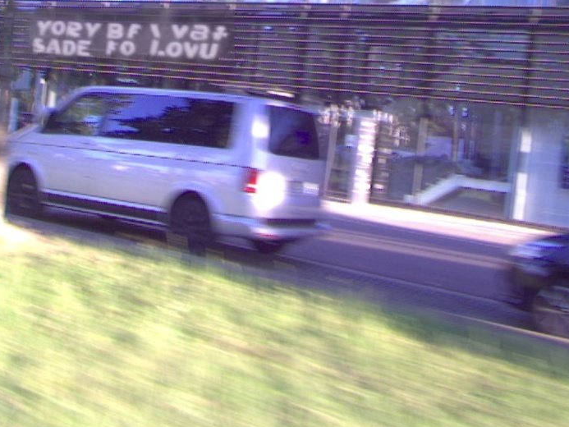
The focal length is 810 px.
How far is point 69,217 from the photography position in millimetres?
12514

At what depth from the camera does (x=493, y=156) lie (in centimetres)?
2243

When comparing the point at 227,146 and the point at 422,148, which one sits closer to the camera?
the point at 227,146

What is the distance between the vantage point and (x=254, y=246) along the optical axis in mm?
11136

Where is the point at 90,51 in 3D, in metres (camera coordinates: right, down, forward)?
(-6.18, -5.01, 25.85)

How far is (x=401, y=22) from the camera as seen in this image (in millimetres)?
20003

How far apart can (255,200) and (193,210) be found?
0.89m

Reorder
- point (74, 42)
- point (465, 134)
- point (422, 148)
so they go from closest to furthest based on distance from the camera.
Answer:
1. point (422, 148)
2. point (465, 134)
3. point (74, 42)

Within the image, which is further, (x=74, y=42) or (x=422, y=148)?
(x=74, y=42)

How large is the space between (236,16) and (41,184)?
13.5 m

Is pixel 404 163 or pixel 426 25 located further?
pixel 404 163

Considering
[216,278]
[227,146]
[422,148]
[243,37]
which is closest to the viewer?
[216,278]

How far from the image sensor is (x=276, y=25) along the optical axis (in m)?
23.6

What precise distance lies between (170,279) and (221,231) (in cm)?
189

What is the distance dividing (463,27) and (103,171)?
1205 centimetres

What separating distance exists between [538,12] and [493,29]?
3.86 feet

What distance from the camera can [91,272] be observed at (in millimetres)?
7608

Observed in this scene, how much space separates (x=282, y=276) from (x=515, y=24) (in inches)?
502

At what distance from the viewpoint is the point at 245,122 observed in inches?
369

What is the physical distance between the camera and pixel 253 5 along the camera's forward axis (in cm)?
2305

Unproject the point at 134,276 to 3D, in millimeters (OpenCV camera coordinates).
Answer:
(-1408, 559, 7746)

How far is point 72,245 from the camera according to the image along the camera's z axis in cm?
923

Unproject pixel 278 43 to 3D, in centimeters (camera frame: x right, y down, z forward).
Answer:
(-16, -486, 2388)
